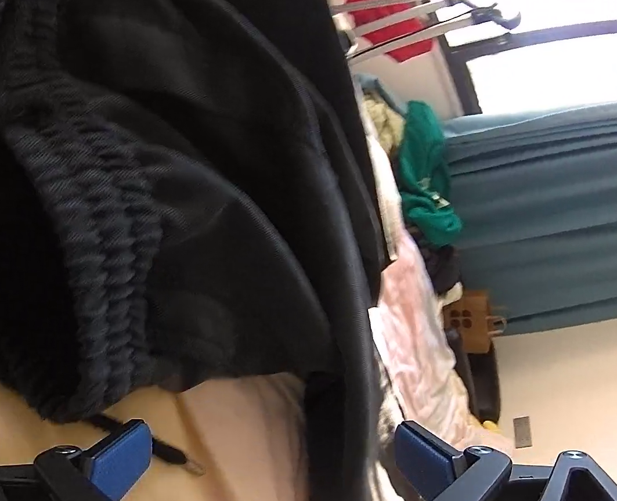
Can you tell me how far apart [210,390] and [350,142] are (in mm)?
232

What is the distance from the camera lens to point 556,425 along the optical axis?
5.745ft

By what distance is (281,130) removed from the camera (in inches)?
10.06

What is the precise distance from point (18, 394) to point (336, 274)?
0.197 meters

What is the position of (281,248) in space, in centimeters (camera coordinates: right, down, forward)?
(-1.4, -0.1, 22.2)

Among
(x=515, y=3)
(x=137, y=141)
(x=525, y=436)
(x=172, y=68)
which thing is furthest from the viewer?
(x=525, y=436)

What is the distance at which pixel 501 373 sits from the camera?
216.7 centimetres

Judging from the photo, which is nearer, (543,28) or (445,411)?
(445,411)

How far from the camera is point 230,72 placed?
24.2 cm

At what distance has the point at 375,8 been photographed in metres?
1.202

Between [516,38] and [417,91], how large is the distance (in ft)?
1.837

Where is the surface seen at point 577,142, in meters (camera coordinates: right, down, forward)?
(1.191, -0.526, 1.625)

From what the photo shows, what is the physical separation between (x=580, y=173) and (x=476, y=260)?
71.7 cm

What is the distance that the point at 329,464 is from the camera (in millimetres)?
301

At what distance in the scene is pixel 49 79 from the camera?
0.143 metres

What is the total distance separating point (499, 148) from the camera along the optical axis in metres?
1.748

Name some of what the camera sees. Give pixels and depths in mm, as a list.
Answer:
- elastic waistband (94, 243): 127 mm

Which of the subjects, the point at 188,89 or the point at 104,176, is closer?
the point at 104,176
